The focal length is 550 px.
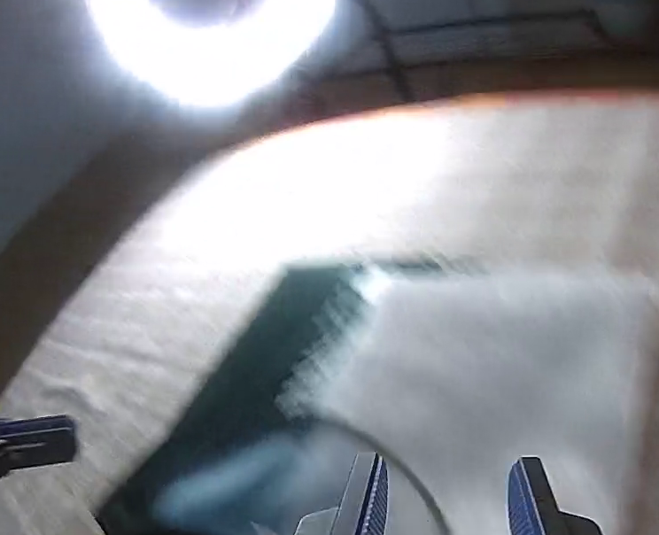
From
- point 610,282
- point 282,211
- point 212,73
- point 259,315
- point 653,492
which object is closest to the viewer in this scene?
point 653,492

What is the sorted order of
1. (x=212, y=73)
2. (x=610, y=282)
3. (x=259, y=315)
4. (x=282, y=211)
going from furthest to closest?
(x=212, y=73), (x=282, y=211), (x=259, y=315), (x=610, y=282)

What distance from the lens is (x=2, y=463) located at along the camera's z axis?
0.840 feet

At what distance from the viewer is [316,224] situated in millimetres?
452

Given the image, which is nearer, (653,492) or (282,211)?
(653,492)

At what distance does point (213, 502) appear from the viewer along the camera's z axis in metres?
0.247

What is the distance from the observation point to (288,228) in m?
0.468

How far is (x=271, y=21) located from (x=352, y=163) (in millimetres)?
235

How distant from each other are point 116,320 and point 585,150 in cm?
43.4

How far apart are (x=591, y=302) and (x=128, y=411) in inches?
12.56

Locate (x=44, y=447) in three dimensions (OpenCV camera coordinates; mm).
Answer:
(-170, 97, 274)

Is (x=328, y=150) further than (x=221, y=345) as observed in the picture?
Yes

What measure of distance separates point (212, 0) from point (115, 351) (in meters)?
0.401

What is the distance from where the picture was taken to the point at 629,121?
37.2cm

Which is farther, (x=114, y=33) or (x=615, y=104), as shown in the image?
(x=114, y=33)

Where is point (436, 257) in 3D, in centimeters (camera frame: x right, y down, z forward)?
(6.8, -0.7, 34.6)

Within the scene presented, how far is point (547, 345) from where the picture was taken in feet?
0.752

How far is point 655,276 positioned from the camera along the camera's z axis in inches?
9.79

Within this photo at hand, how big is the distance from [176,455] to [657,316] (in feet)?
0.908

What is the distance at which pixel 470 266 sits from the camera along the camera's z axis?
323 mm

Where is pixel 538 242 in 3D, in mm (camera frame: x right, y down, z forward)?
(125, -17, 312)

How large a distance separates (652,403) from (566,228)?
0.138 meters

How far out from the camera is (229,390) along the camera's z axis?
32.4 cm
